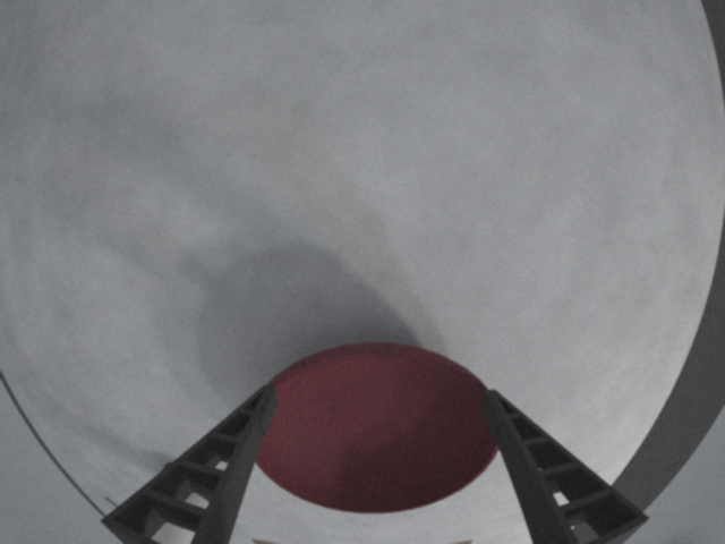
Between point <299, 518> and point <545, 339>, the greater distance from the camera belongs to point <299, 518>.
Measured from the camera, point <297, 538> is 281 mm away.
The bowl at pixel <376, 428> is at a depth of 197 mm.
